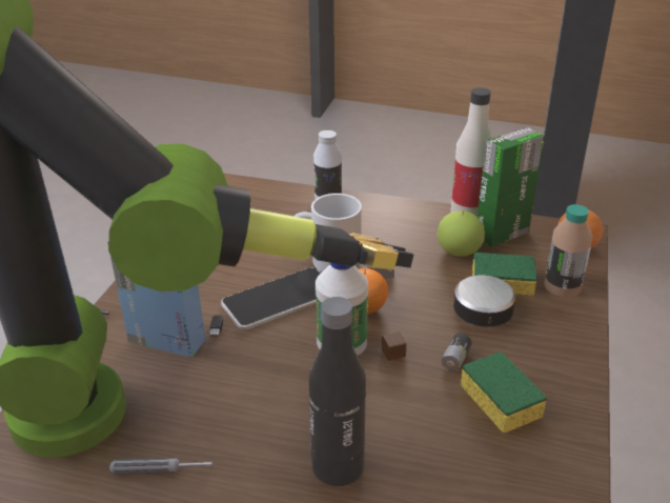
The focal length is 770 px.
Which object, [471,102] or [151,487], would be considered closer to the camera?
[151,487]

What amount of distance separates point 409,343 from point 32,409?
48.3 cm

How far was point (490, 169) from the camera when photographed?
118.1 cm

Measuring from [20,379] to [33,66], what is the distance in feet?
1.146

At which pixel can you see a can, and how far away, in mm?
[484,301], 1069 mm

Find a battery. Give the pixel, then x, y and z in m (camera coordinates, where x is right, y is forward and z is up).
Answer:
(457, 351), at (0.158, 0.998, -0.130)

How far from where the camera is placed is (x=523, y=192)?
3.992 ft

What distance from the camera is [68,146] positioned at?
0.687 m

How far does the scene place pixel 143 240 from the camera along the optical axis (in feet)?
2.336

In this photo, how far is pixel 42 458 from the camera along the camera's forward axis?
890 mm

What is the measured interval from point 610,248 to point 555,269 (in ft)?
5.941

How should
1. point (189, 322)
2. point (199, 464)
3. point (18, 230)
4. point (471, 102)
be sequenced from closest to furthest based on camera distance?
point (18, 230) → point (199, 464) → point (189, 322) → point (471, 102)

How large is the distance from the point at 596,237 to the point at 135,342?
712 mm

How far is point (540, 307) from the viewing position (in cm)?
111.3

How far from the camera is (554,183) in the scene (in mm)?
2560

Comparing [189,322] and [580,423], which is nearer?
[580,423]

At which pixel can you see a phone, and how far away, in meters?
(272, 299), 1.121 meters

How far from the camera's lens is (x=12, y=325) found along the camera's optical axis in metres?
0.817

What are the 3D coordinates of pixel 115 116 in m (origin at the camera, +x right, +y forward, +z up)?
(-0.205, 0.715, 0.126)

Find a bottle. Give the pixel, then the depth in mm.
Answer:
(337,400), 779 mm

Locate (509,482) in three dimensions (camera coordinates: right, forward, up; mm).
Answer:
(195, 857, -257)
